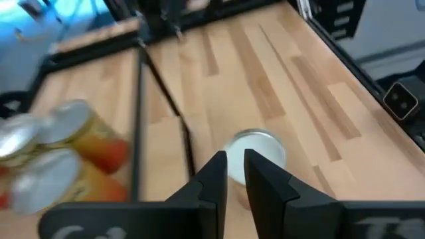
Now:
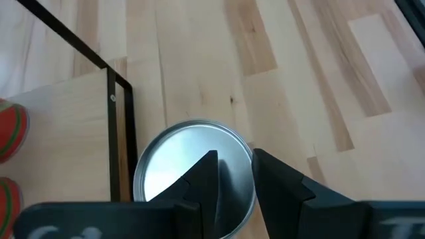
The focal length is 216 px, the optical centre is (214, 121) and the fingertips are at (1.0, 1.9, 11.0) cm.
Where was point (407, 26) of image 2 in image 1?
[363, 88]
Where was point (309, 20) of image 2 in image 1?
[303, 87]
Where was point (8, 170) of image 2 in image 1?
[116, 179]
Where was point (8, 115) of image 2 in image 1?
[117, 145]
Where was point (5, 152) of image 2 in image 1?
[114, 166]
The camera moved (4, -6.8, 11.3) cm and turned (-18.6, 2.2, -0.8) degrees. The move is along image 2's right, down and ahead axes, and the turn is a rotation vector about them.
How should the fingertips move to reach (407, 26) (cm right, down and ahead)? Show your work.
Same point in image 1: (363, 88)
Lens distortion: small
With the camera's turn undone = (363, 88) rotated by (18.6, -2.2, 0.8) degrees = (367, 14)
Parallax in x = 367 - 407 = -40 px
Pixels from centre = 367 - 214 = 153 px
Depth = (focal length × move right - pixels from centre × move ahead) / parallax = (216 × 4 - 153 × 11.3) / (-40) = (864 - 1728.9) / (-40) = -864.9 / (-40) = 21.6 cm
Right of the camera ≈ 19.5 cm
Down from the camera ≈ -9.7 cm
Offset = (right, down, depth) - fingertips = (19.5, -9.7, 21.6) - (1.0, 1.9, 11.0) = (18.5, -11.6, 10.6) cm
Between the fingers? no
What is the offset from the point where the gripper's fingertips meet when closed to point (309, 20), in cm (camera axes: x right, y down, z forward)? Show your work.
Same point in image 1: (303, 87)
Lens distortion: small
With the camera's turn undone = (303, 87) rotated by (18.6, -2.2, 0.8) degrees = (304, 11)
Parallax in y = 11 - 20 = -9 px, too small to triangulate
Depth ≈ 24.1 cm
Right of the camera ≈ 10.7 cm
Down from the camera ≈ -11.4 cm
Offset = (right, down, depth) - fingertips = (10.7, -11.4, 24.1) - (1.0, 1.9, 11.0) = (9.7, -13.3, 13.1) cm
Between the fingers? no
